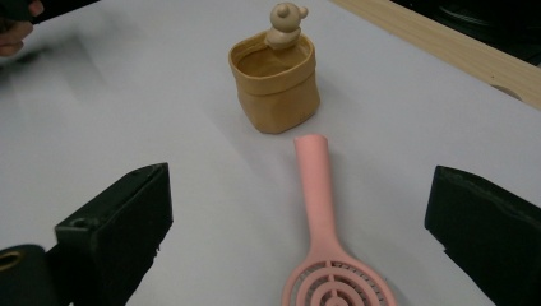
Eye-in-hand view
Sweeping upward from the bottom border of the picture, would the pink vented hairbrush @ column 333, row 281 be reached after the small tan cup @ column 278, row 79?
No
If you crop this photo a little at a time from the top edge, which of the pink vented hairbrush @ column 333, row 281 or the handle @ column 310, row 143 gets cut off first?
The handle
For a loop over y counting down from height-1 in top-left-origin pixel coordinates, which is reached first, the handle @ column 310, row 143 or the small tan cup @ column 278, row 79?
The handle
